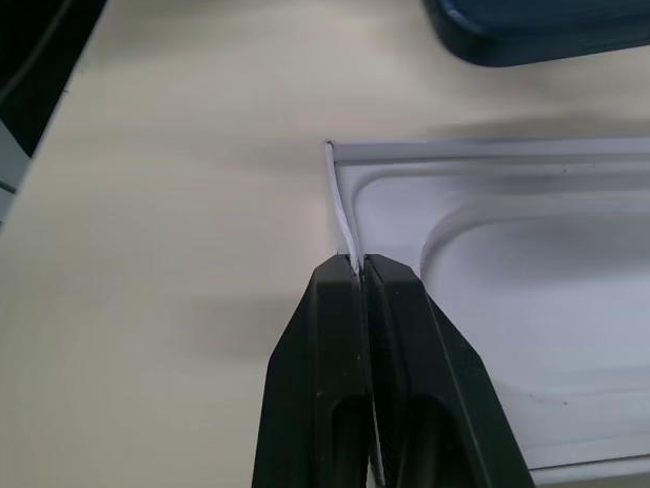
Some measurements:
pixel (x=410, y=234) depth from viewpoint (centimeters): 11
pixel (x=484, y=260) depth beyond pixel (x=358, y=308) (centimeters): 4
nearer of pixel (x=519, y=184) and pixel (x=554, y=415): pixel (x=554, y=415)
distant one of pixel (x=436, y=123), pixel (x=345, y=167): pixel (x=436, y=123)
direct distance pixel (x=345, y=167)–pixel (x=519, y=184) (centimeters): 5
